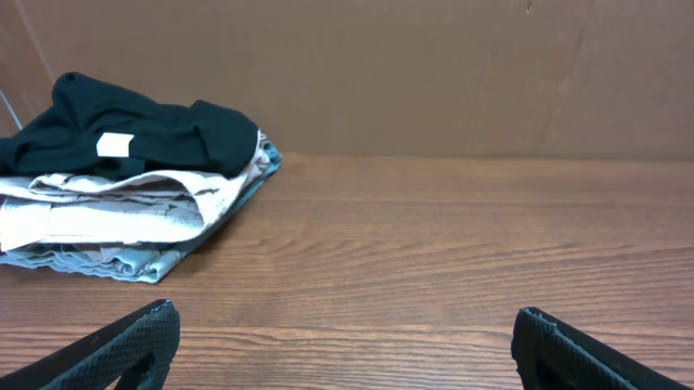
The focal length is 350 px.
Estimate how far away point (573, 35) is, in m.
0.53
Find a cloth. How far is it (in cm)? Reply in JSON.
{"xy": [128, 263], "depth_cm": 32.6}
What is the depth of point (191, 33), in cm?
50.2
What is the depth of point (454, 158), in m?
0.62
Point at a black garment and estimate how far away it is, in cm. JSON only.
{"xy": [201, 137], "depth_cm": 38.7}
